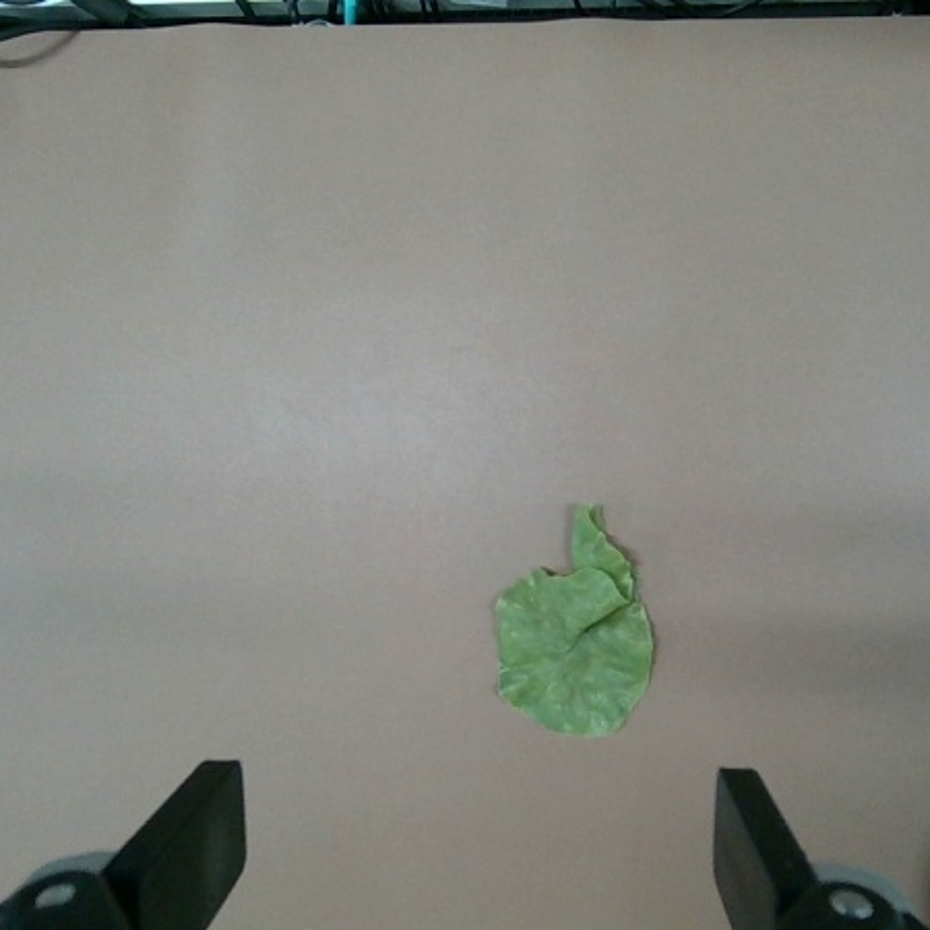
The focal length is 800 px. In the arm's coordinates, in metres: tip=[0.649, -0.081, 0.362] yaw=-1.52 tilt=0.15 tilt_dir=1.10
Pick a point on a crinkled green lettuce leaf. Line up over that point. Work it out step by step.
Crinkled green lettuce leaf: at (573, 631)
Spot straight below the gripper: (588, 595)
Gap right in the image ≈ -0.010 m
Gap up in the image ≈ -0.024 m
Image right, in the arm's axes = (cos(yaw), sin(yaw)) = (cos(-1.52), sin(-1.52)) = (0.051, -0.999)
Image up, in the arm's axes = (-sin(yaw), cos(yaw)) = (0.999, 0.051)
Move = gap right * image right + gap up * image up = -0.010 * (0.051, -0.999) + (-0.024) * (0.999, 0.051) = (-0.024, 0.009) m
Goal = tip + move = (0.649, -0.081) + (-0.024, 0.009) = (0.625, -0.072) m
Distance to move = sqrt((-0.024)^2 + 0.009^2) = 0.026 m
Lined up before the move (within 0.02 m)? 0.026 >= 0.02, so no
